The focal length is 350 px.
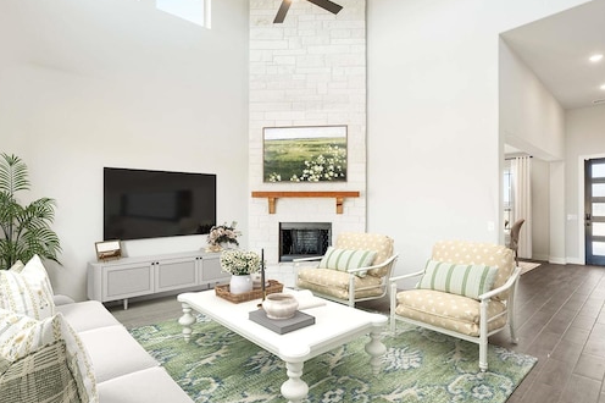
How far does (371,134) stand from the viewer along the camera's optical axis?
544cm

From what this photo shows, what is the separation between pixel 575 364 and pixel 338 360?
1.82 metres

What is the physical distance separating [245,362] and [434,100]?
3.96 metres

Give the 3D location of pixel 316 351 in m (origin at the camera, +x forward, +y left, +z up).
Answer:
(2.11, -0.08, -0.90)

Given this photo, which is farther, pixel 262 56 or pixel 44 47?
pixel 262 56

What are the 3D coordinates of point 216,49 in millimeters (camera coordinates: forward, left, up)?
(5338, 1309, 2307)

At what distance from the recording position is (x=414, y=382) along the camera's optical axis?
243 cm

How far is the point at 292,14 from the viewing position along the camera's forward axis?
18.1 ft

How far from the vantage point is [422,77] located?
16.0ft

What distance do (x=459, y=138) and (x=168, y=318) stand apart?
13.3 ft

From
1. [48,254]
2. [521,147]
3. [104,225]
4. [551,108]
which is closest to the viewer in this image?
[48,254]

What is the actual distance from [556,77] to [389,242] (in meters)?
4.19

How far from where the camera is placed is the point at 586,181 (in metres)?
7.20

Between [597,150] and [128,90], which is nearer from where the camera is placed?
[128,90]

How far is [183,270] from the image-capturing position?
14.8 feet

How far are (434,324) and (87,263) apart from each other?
3823 millimetres

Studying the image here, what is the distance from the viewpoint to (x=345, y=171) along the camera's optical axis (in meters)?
5.45

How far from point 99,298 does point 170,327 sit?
3.46ft

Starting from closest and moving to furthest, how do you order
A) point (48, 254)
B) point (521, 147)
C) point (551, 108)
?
point (48, 254) → point (521, 147) → point (551, 108)

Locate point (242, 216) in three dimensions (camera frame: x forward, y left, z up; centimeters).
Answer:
(559, 96, -24)

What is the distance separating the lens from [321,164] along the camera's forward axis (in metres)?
5.45

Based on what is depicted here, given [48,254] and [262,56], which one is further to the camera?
[262,56]

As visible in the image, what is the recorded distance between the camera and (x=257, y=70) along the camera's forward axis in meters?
5.61
